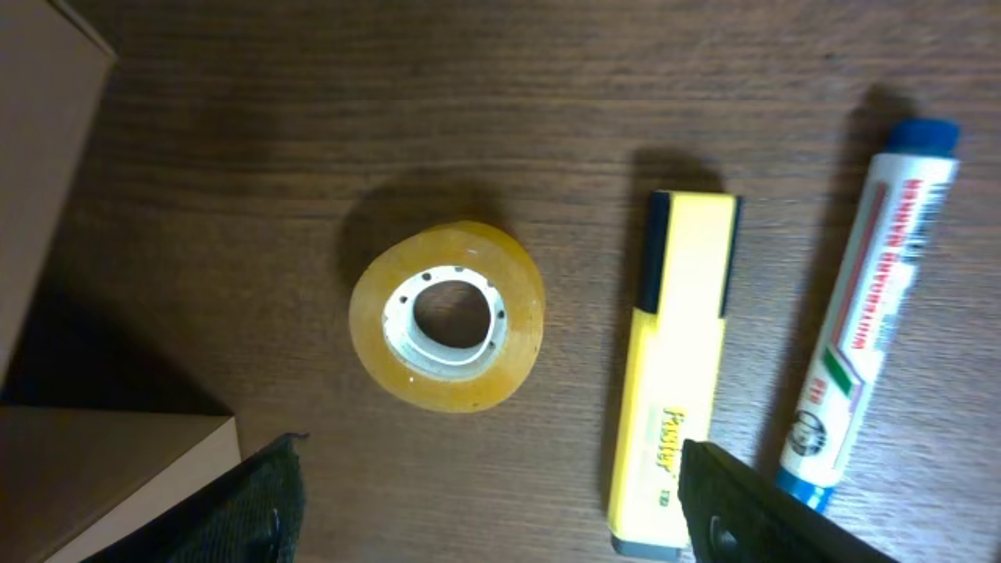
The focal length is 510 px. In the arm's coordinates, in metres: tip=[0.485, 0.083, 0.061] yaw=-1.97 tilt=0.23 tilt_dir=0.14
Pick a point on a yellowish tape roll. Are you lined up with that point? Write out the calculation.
Yellowish tape roll: pixel (454, 380)
Going straight down, the gripper lands at: (518, 361)
Offset right in the picture ≈ -0.018 m
Offset up in the picture ≈ -0.008 m
Picture right, in the arm's axes = (cos(yaw), sin(yaw)) = (cos(-1.97), sin(-1.97)) = (-0.389, -0.921)
Picture up, in the arm's axes = (-sin(yaw), cos(yaw)) = (0.921, -0.389)
Move = offset right × picture right + offset up × picture up = -0.018 × (-0.389, -0.921) + (-0.008) × (0.921, -0.389) = (0.000, 0.020) m
Target = tip + move = (0.485, 0.083) + (0.000, 0.020) = (0.485, 0.103) m
Length of the move = √(0.000² + 0.020²) = 0.02000 m
Lined up (within 0.02 m)? 0.02000 ≥ 0.02, so no
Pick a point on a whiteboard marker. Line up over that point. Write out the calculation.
Whiteboard marker: pixel (912, 171)
Going straight down, the gripper lands at: (518, 361)
Offset right in the picture ≈ 0.097 m
Offset up in the picture ≈ 0.053 m
Picture right, in the arm's axes = (cos(yaw), sin(yaw)) = (cos(-1.97), sin(-1.97)) = (-0.389, -0.921)
Picture up, in the arm's axes = (-sin(yaw), cos(yaw)) = (0.921, -0.389)
Move = offset right × picture right + offset up × picture up = 0.097 × (-0.389, -0.921) + 0.053 × (0.921, -0.389) = (0.011, -0.110) m
Target = tip + move = (0.485, 0.083) + (0.011, -0.110) = (0.496, -0.027) m
Length of the move = √(0.011² + (-0.110)²) = 0.111 m
Already lined up (within 0.02 m)? 0.111 ≥ 0.02, so no
